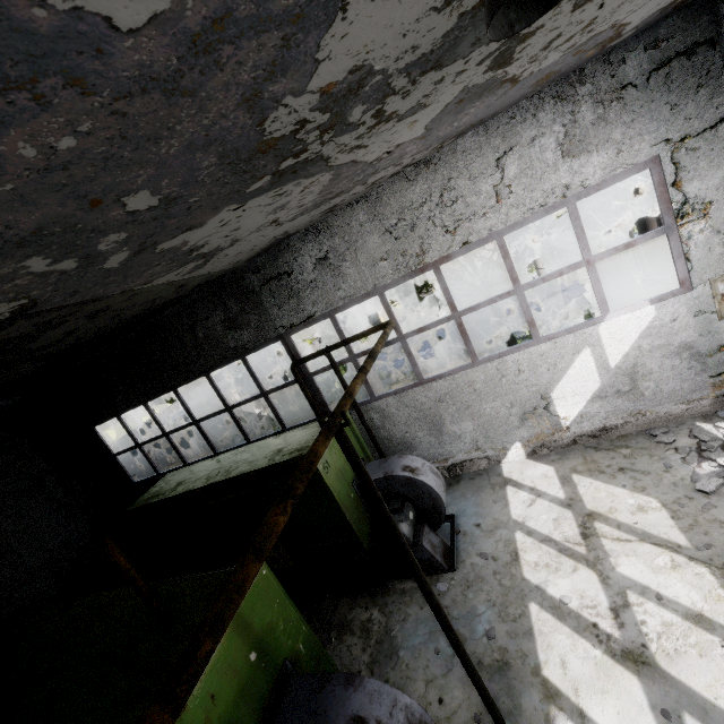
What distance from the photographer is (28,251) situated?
2.80 meters

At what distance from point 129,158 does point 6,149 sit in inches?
25.9

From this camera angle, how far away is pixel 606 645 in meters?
4.70

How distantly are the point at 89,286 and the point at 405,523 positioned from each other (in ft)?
19.8

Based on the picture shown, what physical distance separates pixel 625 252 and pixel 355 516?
20.9m

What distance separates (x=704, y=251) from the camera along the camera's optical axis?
20.9 feet

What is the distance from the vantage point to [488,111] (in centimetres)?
573

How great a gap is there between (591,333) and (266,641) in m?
7.52

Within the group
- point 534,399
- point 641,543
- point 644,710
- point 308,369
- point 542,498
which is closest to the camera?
point 644,710

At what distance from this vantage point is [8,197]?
2.07 m

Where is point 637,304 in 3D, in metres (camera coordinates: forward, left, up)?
(6.94, -5.28, 1.09)

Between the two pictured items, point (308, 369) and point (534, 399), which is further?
point (308, 369)

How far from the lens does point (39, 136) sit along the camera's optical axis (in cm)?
175

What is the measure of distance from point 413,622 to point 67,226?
718 centimetres

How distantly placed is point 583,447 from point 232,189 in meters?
8.44

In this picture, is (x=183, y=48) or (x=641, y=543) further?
(x=641, y=543)

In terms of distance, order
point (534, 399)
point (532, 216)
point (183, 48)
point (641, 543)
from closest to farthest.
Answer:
point (183, 48) → point (641, 543) → point (532, 216) → point (534, 399)

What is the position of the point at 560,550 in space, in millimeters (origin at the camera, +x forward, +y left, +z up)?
(6141, -3368, -3195)

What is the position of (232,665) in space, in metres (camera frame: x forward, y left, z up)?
(3.72, 1.33, -3.12)

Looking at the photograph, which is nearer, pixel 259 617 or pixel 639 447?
pixel 259 617

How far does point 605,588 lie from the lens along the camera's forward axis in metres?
5.30

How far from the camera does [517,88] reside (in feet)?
17.3

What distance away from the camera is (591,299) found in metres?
16.0
